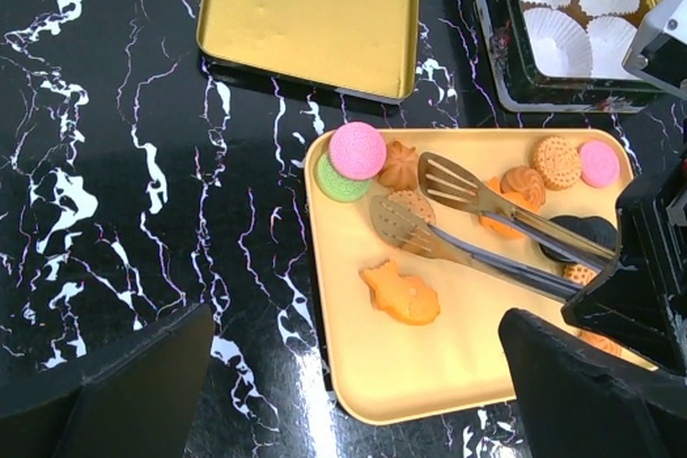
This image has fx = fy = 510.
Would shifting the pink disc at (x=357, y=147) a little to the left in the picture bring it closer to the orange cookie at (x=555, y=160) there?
No.
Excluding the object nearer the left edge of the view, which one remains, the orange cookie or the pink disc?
The orange cookie.
